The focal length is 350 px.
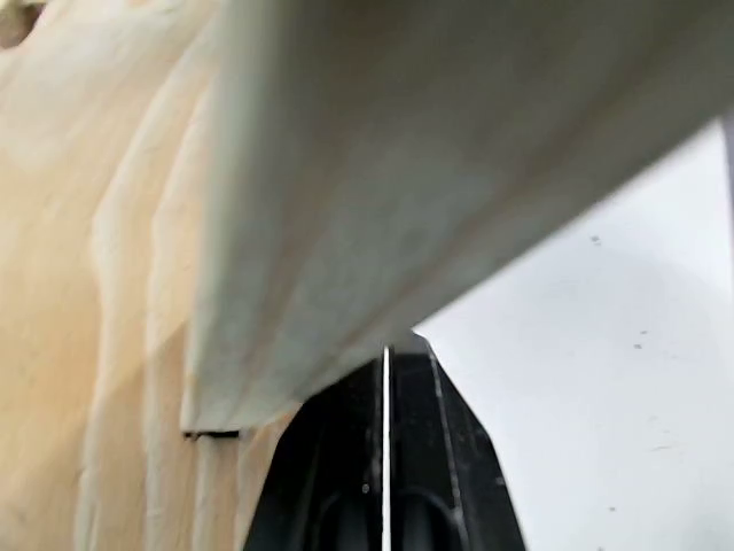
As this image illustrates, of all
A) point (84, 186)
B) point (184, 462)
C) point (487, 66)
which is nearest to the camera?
point (487, 66)

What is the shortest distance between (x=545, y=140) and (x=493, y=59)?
0.017 m

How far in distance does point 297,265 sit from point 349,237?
0.014 m

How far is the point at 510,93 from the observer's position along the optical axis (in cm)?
6.4

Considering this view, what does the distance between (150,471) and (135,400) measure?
0.059ft

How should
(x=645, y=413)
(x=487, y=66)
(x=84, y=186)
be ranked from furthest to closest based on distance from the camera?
(x=645, y=413) → (x=84, y=186) → (x=487, y=66)

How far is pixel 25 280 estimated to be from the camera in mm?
95

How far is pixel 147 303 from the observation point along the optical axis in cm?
9.9

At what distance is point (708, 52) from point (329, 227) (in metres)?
0.086

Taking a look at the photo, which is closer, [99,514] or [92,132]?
[99,514]

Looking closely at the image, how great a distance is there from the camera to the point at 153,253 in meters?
0.106

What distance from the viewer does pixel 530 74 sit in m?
0.064

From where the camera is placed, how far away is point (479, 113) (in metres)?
0.064

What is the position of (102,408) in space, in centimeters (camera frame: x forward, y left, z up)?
(8.7, 6.9, -2.6)

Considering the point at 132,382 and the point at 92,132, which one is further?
the point at 92,132

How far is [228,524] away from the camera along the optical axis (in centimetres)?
8.2

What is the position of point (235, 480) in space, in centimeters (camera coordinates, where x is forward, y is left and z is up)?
(8.6, 3.5, -4.4)

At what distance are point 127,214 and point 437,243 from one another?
10.1 cm

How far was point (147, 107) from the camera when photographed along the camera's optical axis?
0.129 m

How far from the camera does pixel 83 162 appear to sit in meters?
0.115

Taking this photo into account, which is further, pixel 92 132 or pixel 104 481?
pixel 92 132

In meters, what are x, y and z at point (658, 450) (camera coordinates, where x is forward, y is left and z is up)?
(0.159, -0.128, -0.068)
